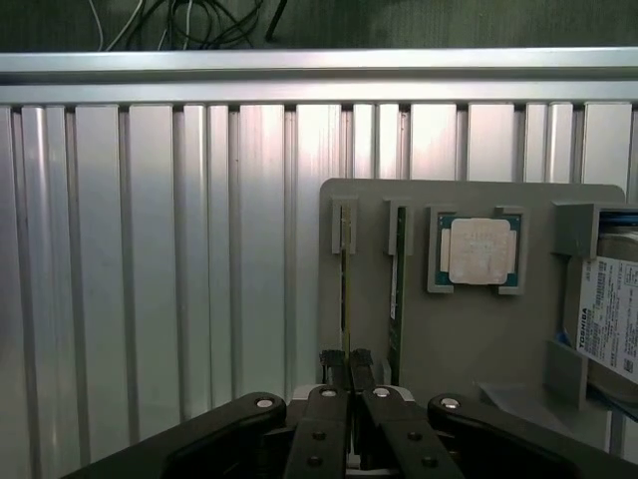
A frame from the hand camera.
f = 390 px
Input: How far does the camera sit from pixel (234, 340)? [cm] No need to be exact.
Output: The camera is 29 centimeters from pixel (234, 340).
Input: What's the z-distance of pixel (75, 446) from the camera? [cm] No need to be exact.
Output: 30 centimeters, roughly.
Input: Farther one, pixel (191, 401) or pixel (613, 351)?
Output: Pixel (191, 401) is deeper.
Input: distance from pixel (75, 446) to pixel (613, 351)? [cm] No need to be exact.
Output: About 37 centimeters apart.
Input: In three-dimensional space, how far apart are pixel (191, 401) and pixel (626, 251)? [cm] No need to be exact.
Output: It comes to 30 centimeters.
